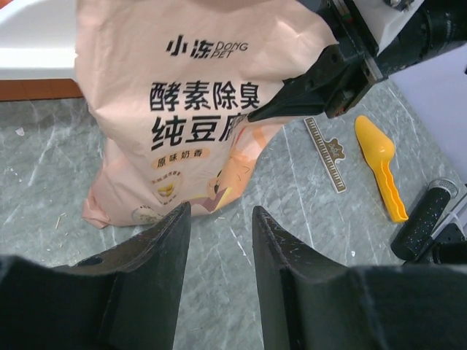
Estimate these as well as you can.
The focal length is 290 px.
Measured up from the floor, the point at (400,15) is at 28 cm.
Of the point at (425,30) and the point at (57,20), the point at (57,20) is lower.
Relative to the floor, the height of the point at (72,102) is 0 cm.
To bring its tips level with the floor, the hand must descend 23 cm.
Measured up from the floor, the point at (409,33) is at 27 cm.
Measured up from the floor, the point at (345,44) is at 25 cm.
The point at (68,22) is 14 cm above the floor.
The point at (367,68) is 25 cm above the floor.
